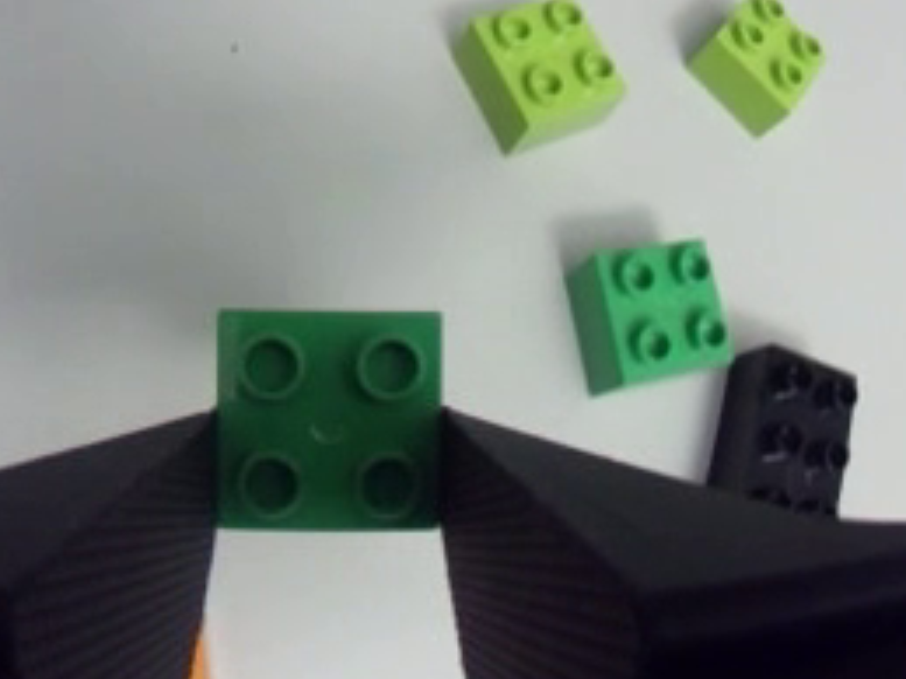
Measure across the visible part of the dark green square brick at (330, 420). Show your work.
Real span ≈ 3.1 cm
Edges: (330, 313), (330, 530)
Apparent span = 530 - 313 = 217 px
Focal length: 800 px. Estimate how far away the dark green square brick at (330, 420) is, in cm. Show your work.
Depth = focal length * real span / apparent span = 800 * 3.1 / 217 = 11.4 cm
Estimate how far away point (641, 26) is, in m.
0.221
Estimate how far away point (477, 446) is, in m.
0.084
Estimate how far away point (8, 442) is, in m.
0.161
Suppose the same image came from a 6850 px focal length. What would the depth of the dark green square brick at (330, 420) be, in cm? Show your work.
Depth = focal length * real span / apparent span = 6850 * 3.1 / 217 = 97.9 cm
